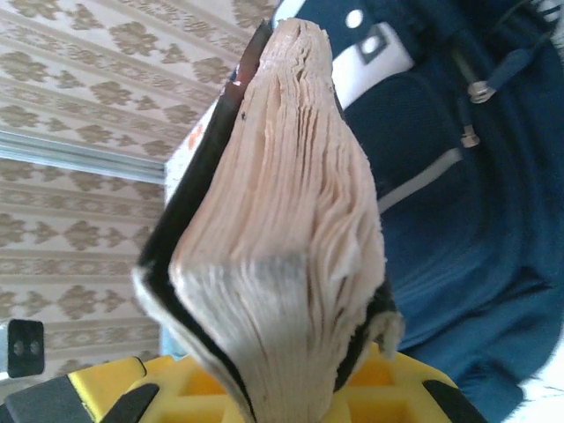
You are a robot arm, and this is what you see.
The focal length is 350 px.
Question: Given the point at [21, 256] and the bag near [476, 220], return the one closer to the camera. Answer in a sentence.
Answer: Of the two, the point at [21, 256] and the bag near [476, 220], the one nearest the camera is the bag near [476, 220].

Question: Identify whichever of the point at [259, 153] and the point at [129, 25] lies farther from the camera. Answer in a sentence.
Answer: Of the point at [259, 153] and the point at [129, 25], the more remote from the camera is the point at [129, 25].

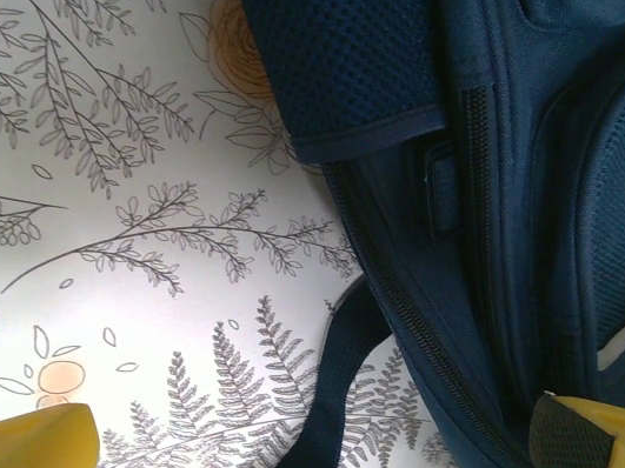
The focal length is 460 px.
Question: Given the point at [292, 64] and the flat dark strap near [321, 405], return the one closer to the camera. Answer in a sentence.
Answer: Of the two, the point at [292, 64] and the flat dark strap near [321, 405], the one nearest the camera is the point at [292, 64].

